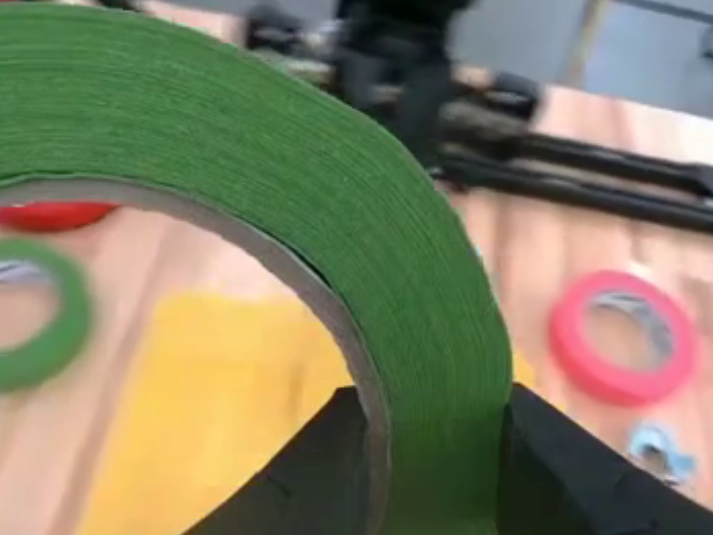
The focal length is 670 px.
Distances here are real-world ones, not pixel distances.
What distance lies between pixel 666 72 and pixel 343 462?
105.40 inches

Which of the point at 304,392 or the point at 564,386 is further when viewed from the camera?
the point at 564,386

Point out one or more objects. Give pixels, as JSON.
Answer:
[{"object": "roll", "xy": [82, 195]}]

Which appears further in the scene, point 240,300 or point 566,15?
point 566,15

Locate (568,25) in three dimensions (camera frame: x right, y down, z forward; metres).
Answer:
(0.785, -0.890, 2.488)

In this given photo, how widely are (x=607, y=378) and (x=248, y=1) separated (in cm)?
208.7

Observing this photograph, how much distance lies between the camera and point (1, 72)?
82mm

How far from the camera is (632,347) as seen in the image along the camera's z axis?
55.9cm

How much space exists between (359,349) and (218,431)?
1.295 feet

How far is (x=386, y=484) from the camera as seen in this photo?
0.096 meters

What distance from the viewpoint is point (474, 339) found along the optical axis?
0.306 feet

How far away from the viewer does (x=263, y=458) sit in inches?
17.88

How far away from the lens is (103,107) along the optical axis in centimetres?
8.4

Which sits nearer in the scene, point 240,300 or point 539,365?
point 240,300

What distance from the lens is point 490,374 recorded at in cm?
9.5

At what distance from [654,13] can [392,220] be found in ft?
9.749

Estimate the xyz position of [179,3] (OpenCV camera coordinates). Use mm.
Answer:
(-573, -853, 2200)

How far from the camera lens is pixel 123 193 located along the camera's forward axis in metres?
0.087
